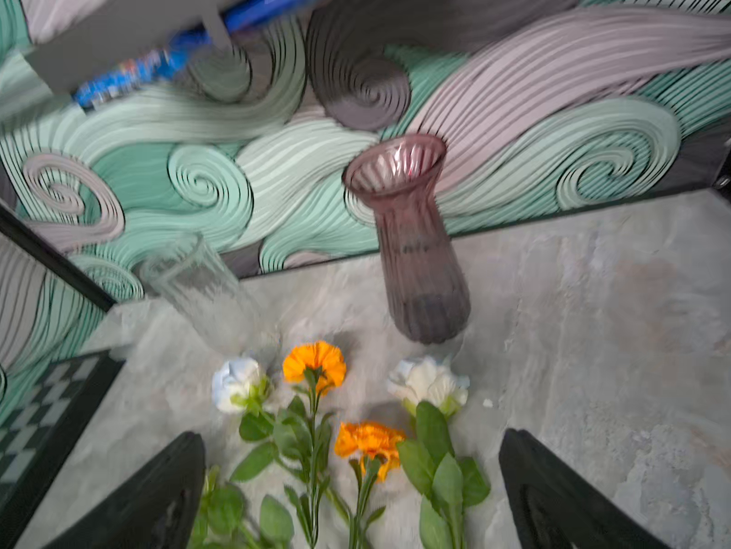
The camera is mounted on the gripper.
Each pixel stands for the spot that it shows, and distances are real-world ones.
The direct distance between the spot at pixel (114, 125) and the spot at pixel (399, 379) works out to 0.560 metres.
The camera sees the spot at pixel (696, 412) at a depth of 0.278 metres.
The spot at pixel (114, 125) is at a depth of 0.465 metres.
Taking depth into account, the spot at pixel (152, 194) and the spot at pixel (365, 244) are 0.407 metres apart.
The depth of the spot at pixel (140, 219) is 0.588 metres.
